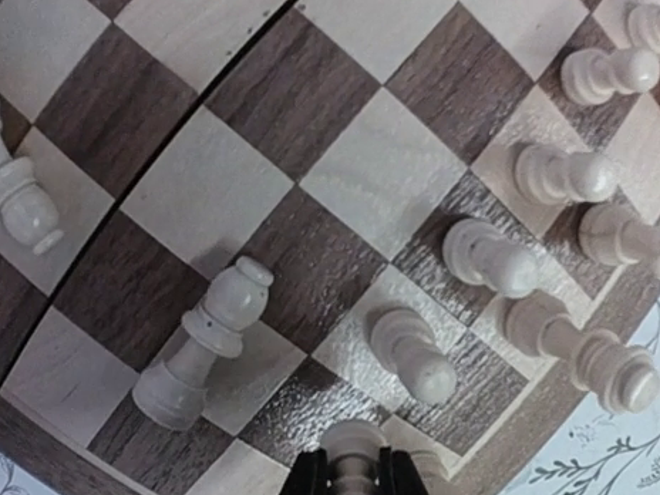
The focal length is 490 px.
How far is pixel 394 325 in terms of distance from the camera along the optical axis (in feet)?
0.376

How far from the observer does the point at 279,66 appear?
0.104 meters

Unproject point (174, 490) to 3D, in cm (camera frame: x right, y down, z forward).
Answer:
(-4.4, 6.8, 12.1)

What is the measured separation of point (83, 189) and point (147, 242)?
0.065 feet

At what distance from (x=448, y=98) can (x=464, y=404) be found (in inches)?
3.29

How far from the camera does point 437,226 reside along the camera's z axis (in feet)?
0.386

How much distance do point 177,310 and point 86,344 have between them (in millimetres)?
26

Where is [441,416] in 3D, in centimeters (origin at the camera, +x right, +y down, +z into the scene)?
(3.1, 4.8, 12.9)

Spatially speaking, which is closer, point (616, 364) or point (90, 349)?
point (616, 364)

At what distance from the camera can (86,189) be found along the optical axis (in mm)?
102

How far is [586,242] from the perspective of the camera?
4.80 inches

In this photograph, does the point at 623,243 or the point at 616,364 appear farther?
the point at 623,243

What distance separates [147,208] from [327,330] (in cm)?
5.2

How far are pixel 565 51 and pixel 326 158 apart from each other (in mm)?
73

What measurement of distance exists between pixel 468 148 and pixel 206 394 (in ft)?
0.295

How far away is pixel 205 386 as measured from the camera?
4.28 inches

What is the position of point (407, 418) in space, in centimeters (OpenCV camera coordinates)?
(2.1, 4.8, 12.7)

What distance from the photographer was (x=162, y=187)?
4.14 inches

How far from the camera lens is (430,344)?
103 mm

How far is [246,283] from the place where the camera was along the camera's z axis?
103 millimetres
